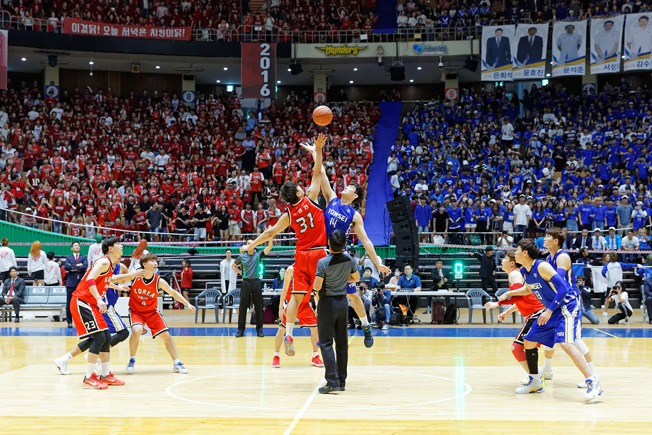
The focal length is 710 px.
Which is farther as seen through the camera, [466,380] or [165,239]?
[165,239]

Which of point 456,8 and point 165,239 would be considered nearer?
point 165,239

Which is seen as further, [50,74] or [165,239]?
[50,74]

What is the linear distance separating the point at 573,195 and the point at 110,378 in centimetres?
1981

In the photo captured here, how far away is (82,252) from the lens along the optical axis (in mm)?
23911

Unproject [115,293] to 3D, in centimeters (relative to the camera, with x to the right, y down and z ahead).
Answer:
(-393, 142, 1315)

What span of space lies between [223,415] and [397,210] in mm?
12449

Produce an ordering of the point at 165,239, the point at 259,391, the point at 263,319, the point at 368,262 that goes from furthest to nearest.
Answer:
the point at 165,239 → the point at 368,262 → the point at 263,319 → the point at 259,391

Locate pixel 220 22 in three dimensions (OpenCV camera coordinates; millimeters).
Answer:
(-4993, -9262, 33551)

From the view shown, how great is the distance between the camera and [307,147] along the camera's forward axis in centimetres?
957

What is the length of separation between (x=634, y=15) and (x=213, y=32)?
1831 centimetres

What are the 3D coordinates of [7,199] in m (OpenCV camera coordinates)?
(-11.17, -0.64, 24.86)

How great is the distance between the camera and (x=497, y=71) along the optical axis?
2999 cm

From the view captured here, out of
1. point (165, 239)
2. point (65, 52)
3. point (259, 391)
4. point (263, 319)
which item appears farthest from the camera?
point (65, 52)

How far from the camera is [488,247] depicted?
21072 millimetres

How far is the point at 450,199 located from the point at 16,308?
14.3 meters

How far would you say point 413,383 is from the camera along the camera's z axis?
9177 millimetres

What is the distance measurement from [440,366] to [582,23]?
903 inches

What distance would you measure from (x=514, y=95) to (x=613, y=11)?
5.64 meters

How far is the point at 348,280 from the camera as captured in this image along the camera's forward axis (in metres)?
8.45

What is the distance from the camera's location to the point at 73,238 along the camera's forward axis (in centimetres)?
2454

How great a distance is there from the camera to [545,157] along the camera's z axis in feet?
92.3

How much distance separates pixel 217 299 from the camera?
18121 millimetres
